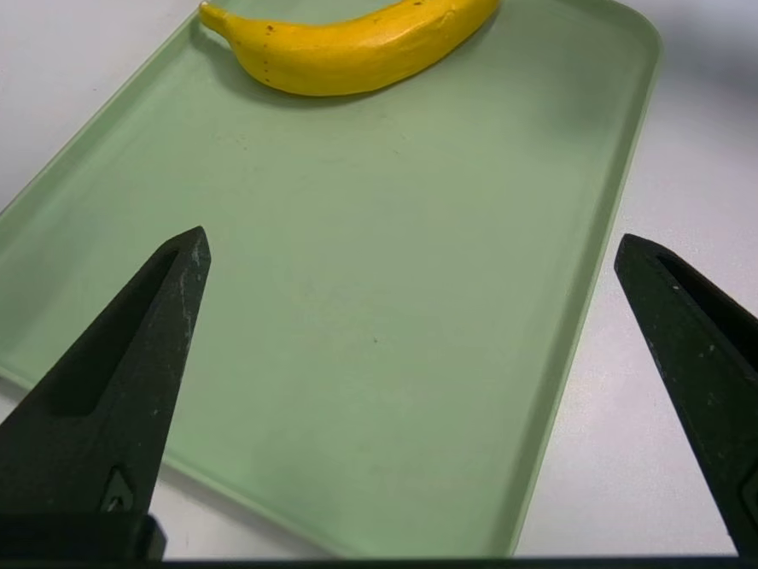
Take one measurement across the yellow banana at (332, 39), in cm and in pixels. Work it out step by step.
Physical size ≈ 16.5 cm
Endpoints: (234, 56), (494, 13)
Size in the image = √((494 - 234)² + (56 - 13)²) = 264 px
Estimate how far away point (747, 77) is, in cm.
37.5
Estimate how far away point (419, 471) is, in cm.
23.8
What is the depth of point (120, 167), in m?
0.289
